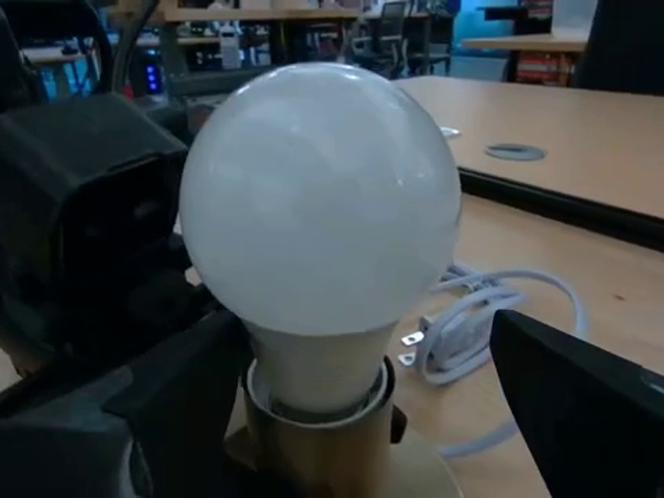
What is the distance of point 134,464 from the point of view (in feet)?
0.20

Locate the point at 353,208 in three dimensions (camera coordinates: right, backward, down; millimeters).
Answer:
(4, -75, -7)

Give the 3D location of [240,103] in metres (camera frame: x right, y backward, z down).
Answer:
(-0.017, -0.080, -0.026)

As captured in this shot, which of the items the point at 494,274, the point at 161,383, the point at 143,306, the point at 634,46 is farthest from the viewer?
the point at 634,46

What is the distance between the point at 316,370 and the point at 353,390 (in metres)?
0.01

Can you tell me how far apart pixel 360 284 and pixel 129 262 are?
0.09 meters

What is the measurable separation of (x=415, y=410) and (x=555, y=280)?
147 mm

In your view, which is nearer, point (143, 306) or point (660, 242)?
point (143, 306)

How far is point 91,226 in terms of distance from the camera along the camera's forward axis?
0.12 m

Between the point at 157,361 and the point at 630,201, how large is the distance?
1.596ft

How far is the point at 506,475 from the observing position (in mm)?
180

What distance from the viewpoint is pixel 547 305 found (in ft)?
0.93

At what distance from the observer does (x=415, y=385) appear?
0.738 feet

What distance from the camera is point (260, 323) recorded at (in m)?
0.08

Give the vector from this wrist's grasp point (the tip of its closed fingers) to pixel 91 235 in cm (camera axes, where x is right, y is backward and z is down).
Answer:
(-7.5, -1.3, -2.2)

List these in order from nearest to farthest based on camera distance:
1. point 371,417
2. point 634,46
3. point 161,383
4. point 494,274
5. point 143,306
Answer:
point 161,383 → point 371,417 → point 143,306 → point 494,274 → point 634,46

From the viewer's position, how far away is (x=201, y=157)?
81mm

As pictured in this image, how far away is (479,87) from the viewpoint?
113.2 centimetres

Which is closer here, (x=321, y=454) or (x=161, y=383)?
(x=161, y=383)

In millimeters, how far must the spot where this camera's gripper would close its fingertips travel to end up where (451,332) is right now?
138

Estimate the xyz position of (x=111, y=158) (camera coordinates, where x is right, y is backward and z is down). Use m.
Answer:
(-0.057, -0.114, -0.023)

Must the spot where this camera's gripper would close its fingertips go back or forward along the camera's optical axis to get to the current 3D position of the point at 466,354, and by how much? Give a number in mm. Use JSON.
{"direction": "forward", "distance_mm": 133}

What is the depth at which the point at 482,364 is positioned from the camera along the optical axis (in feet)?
0.78

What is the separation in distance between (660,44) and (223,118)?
4.602 ft

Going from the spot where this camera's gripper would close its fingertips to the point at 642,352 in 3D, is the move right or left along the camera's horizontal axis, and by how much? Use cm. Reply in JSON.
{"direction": "right", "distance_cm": 16.0}

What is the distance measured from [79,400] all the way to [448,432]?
0.17 metres

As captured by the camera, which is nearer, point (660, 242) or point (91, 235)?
point (91, 235)
